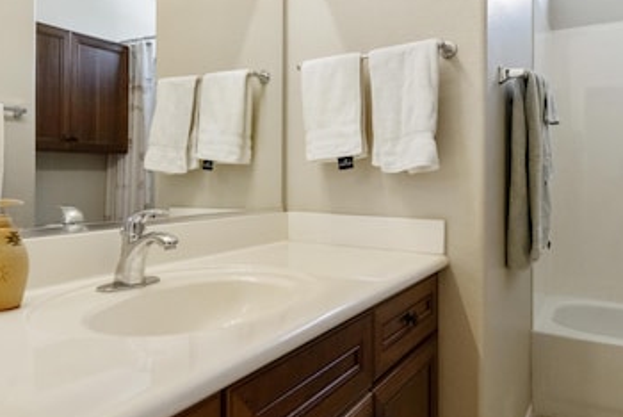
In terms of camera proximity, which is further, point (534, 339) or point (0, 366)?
point (534, 339)

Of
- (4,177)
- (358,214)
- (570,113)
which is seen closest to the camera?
(4,177)

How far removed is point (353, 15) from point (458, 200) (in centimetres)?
66

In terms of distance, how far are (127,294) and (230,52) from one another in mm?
894

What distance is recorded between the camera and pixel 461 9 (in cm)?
137

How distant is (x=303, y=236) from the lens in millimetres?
1682

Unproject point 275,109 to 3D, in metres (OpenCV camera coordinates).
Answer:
(-0.13, -0.34, 1.72)

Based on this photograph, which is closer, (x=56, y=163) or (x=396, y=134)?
(x=56, y=163)

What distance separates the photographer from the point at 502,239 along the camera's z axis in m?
1.59

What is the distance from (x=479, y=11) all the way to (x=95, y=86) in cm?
101

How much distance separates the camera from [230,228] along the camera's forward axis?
150 cm

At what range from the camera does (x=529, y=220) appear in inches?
62.7

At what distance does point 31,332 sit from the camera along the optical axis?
29.6 inches

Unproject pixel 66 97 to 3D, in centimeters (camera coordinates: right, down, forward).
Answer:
(-54, -25, 110)

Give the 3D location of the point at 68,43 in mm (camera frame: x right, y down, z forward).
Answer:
(-540, -366, 1096)

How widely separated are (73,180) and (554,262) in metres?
2.48

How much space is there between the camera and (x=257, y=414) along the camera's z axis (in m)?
0.70

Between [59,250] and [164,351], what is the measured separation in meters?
0.53

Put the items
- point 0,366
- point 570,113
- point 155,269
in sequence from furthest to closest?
1. point 570,113
2. point 155,269
3. point 0,366

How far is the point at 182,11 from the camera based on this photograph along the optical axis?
1422 mm

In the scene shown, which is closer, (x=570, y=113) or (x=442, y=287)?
(x=442, y=287)

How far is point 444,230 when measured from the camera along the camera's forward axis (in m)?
1.43

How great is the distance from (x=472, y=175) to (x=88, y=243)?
1.00 meters
